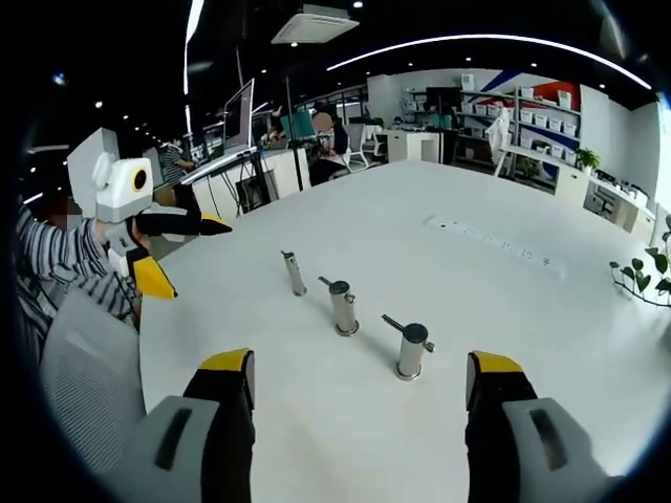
the spot at pixel (x=363, y=258) camera range (mm):
355
distance camera to the spot at pixel (x=360, y=148) (mm):
2453
the spot at pixel (x=279, y=279) camera range (mm):
330
the spot at pixel (x=199, y=131)–the spot at pixel (x=244, y=420) distance (mm):
5114
viewer distance to the spot at pixel (x=199, y=131) (mm):
3240
distance from camera to the spot at pixel (x=448, y=289) (mm):
275
